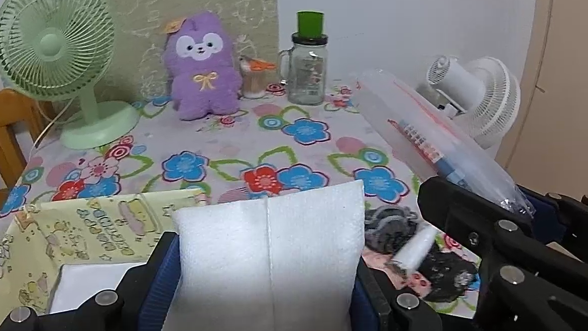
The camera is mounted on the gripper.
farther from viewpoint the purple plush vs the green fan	The purple plush
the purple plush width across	12.4 cm
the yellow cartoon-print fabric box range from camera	26.3 cm
